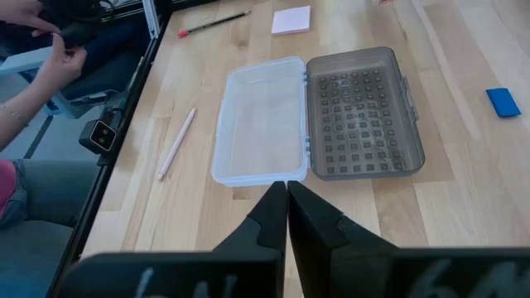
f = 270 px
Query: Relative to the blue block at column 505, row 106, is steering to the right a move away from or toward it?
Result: toward
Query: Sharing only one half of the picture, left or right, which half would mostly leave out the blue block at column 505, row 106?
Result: left
